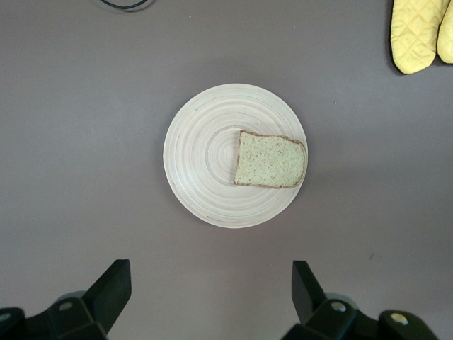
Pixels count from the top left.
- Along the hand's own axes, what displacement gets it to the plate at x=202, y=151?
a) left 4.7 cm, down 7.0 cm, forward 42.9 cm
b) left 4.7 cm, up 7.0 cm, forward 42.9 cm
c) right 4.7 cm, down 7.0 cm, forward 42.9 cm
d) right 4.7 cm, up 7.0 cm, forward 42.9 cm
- b) left 4.7 cm, up 7.0 cm, forward 42.9 cm
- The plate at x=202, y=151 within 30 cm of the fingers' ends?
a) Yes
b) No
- b) No
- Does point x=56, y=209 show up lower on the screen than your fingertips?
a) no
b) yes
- a) no
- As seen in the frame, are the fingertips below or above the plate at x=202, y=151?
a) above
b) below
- b) below
